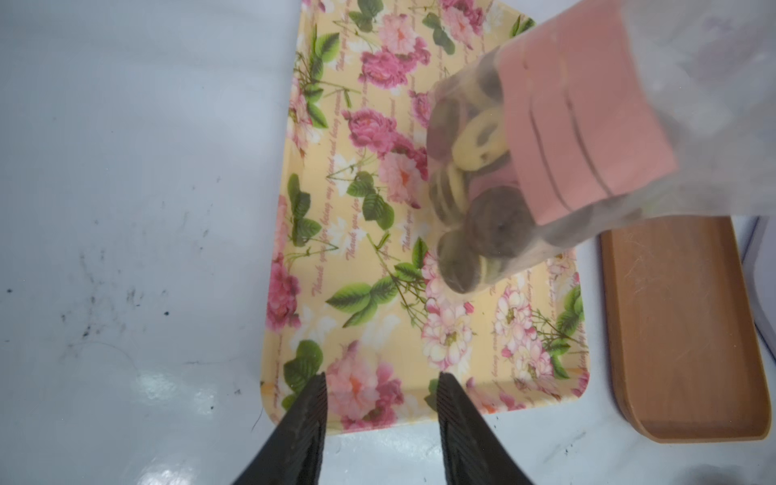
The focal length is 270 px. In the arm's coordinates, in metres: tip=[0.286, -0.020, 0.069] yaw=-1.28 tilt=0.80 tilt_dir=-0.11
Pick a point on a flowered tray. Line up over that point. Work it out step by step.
Flowered tray: pixel (362, 320)
Spot straight below the gripper: (347, 363)
Error right in the image ≈ 0.008 m
Error up in the image ≈ 0.021 m
Image right, in the arm's axes = (cos(yaw), sin(yaw)) = (cos(-1.28), sin(-1.28)) = (0.287, -0.958)
Image up, in the arm's axes = (-sin(yaw), cos(yaw)) = (0.958, 0.287)
Move = error right × image right + error up × image up = 0.008 × (0.287, -0.958) + 0.021 × (0.958, 0.287) = (0.022, -0.002) m
Goal = tip + move = (0.286, -0.020) + (0.022, -0.002) = (0.308, -0.022) m
Length of the move = √(0.022² + (-0.002)²) = 0.022 m
Lined up to begin with (within 0.02 m)? 0.022 ≥ 0.02, so no
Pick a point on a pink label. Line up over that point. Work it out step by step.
Pink label: pixel (586, 138)
Spot straight below the gripper: (347, 363)
Error right in the image ≈ 0.056 m
Error up in the image ≈ 0.077 m
Image right, in the arm's axes = (cos(yaw), sin(yaw)) = (cos(-1.28), sin(-1.28)) = (0.287, -0.958)
Image up, in the arm's axes = (-sin(yaw), cos(yaw)) = (0.958, 0.287)
Move = error right × image right + error up × image up = 0.056 × (0.287, -0.958) + 0.077 × (0.958, 0.287) = (0.090, -0.032) m
Goal = tip + move = (0.286, -0.020) + (0.090, -0.032) = (0.376, -0.052) m
Length of the move = √(0.090² + (-0.032)²) = 0.096 m
Lined up to begin with (within 0.02 m)? 0.096 ≥ 0.02, so no
